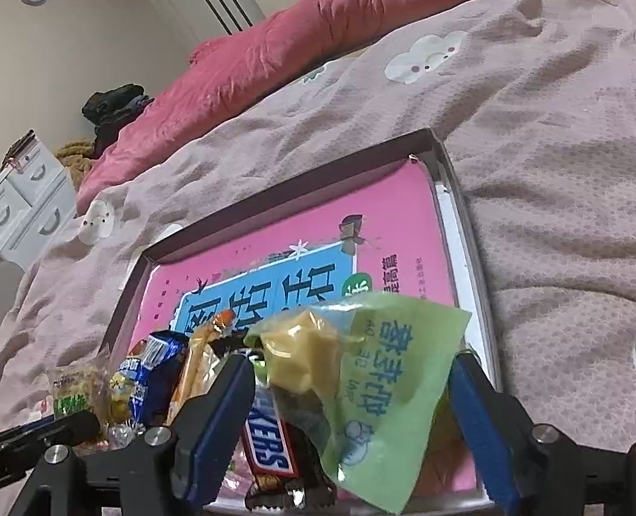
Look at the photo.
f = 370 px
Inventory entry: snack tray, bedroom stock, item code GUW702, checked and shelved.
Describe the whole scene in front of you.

A dark-rimmed tray with a pink and blue printed base sits on a pinkish patterned bedspread, holding several wrapped snacks, including a Snickers bar and a pale green packet. Your black and blue gripper fingers are on either side of the green packet. Behind the bed covers are a red quilt, a white set of drawers and a pile of dark fabric.

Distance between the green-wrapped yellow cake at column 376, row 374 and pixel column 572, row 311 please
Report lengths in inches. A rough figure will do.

about 4 inches

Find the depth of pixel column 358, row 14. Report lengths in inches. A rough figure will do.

about 21 inches

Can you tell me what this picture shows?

It shows a shallow tray of packaged snacks lying on a bed, with dark gripper fingers reaching in from the bottom of the view.

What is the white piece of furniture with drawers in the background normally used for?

Storing clothes and other belongings

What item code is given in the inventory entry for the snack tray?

The item code is GUW702.

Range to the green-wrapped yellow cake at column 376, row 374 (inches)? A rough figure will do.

about 5 inches

